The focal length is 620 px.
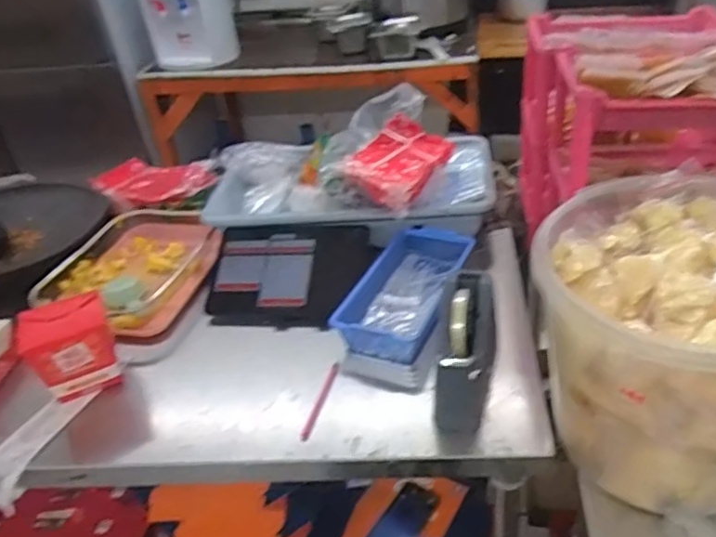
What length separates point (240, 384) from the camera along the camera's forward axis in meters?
0.873

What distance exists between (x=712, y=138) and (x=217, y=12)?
1650 mm

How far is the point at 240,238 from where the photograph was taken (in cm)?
102.5

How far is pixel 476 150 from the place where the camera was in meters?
1.099

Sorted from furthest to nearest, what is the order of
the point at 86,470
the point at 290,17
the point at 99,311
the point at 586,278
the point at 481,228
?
the point at 290,17
the point at 481,228
the point at 99,311
the point at 86,470
the point at 586,278

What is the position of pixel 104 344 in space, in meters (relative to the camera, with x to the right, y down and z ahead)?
(-0.329, 0.099, 0.844)

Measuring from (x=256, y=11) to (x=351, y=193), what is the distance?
158.0cm

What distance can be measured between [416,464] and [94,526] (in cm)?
74.4

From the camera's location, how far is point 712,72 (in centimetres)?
66.0

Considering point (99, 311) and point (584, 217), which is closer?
point (584, 217)

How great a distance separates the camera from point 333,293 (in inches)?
37.65

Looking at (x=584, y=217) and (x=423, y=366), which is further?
(x=423, y=366)

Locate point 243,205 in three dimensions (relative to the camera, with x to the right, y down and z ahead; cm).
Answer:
(-20.1, -11.1, 112.2)

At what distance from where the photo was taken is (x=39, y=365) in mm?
816

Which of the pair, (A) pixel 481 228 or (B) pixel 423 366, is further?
(A) pixel 481 228

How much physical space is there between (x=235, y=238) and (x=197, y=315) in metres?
0.138

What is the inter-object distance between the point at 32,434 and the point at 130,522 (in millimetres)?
420

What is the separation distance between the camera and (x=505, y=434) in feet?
2.435

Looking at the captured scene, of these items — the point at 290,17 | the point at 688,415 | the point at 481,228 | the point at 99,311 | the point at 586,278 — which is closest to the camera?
the point at 688,415

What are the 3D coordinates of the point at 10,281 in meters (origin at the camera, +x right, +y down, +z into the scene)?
(-0.572, 0.021, 1.083)

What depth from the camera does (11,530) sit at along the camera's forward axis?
123.9 centimetres

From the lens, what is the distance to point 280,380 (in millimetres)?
864

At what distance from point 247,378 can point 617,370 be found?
51.0 centimetres
